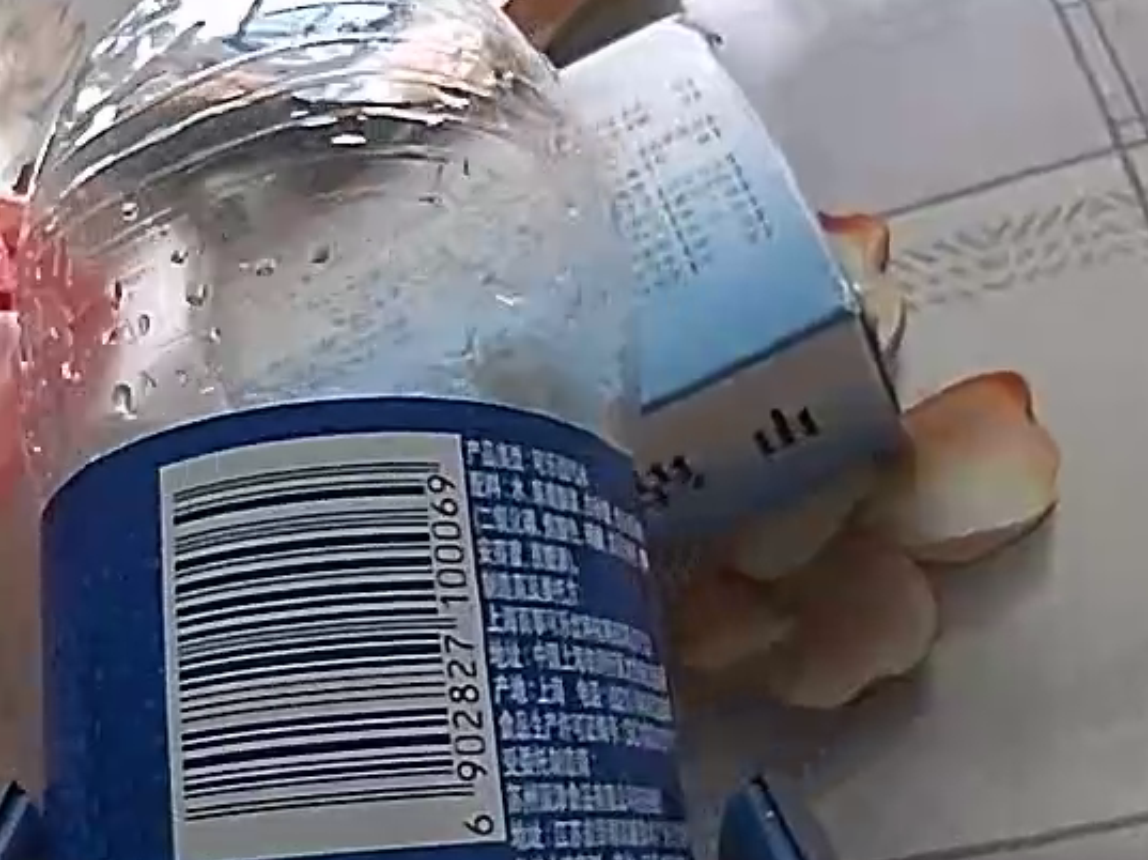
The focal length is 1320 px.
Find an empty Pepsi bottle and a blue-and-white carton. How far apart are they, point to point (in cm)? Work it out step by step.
Empty Pepsi bottle: at (362, 407), depth ≈ 10.2 cm
Blue-and-white carton: at (736, 279), depth ≈ 15.1 cm
Offset across the image ≈ 4.7 cm
Depth offset = 15.1 - 10.2 = 4.9 cm
Straight-line distance = √(offset across the image² + depth offset²) = √(4.7² + 4.9²) = 6.8 cm
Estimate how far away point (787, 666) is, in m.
0.163
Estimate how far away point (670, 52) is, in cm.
18.0
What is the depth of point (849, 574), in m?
0.164
